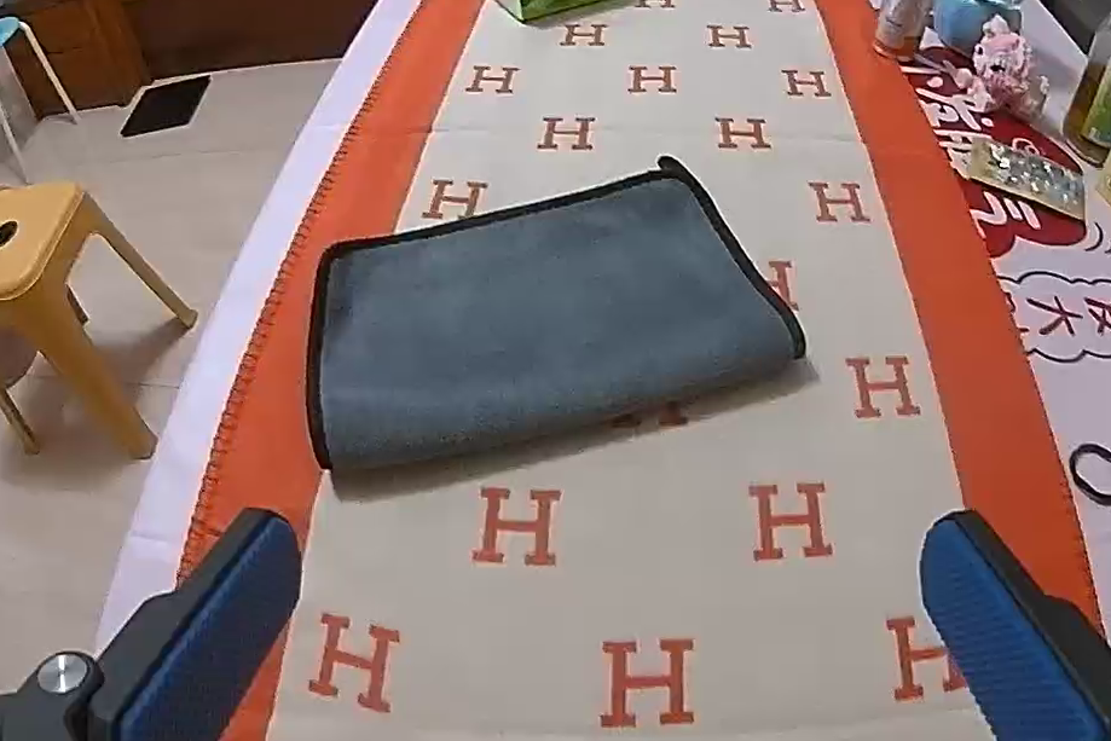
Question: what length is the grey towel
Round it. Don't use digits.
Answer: Thirty centimetres

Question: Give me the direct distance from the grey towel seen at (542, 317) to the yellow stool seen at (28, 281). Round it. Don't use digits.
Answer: One hundred one centimetres

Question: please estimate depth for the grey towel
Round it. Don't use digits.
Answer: Forty-seven centimetres

